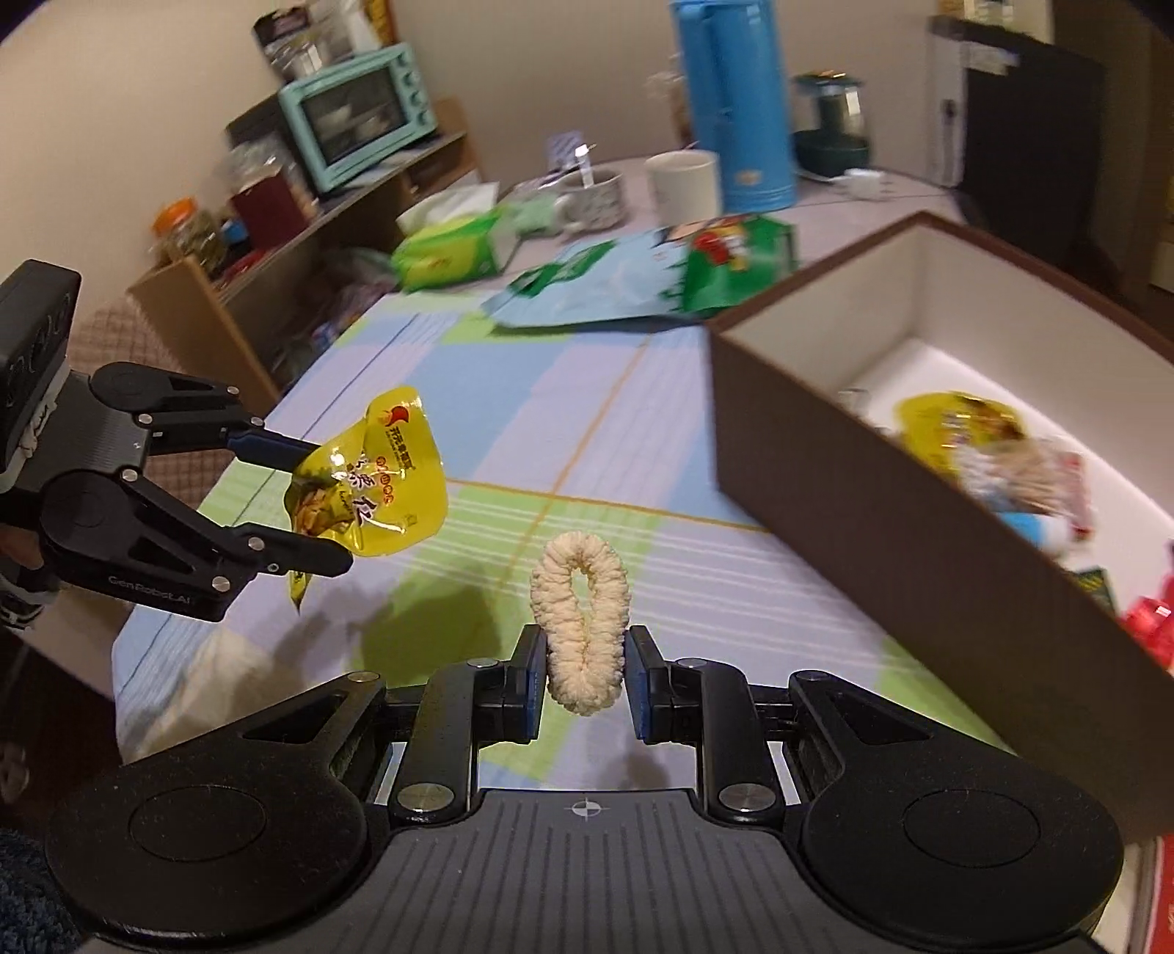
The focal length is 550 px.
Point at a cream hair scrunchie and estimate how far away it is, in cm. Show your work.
Location: (580, 620)
Edge pixels: (537, 623), (629, 623)
Apparent size = 629 - 537 = 92 px
Physical size ≈ 2.5 cm
Depth = focal length × physical size / apparent size = 550 × 2.5 / 92 = 14.9 cm
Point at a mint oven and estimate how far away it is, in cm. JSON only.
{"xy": [352, 114], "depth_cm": 100.9}
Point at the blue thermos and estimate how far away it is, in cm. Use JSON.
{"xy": [737, 95], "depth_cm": 48.3}
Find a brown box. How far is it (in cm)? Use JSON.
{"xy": [866, 470], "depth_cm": 20.6}
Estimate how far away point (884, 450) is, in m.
0.190
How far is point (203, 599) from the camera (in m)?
0.160
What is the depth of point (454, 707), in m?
0.081
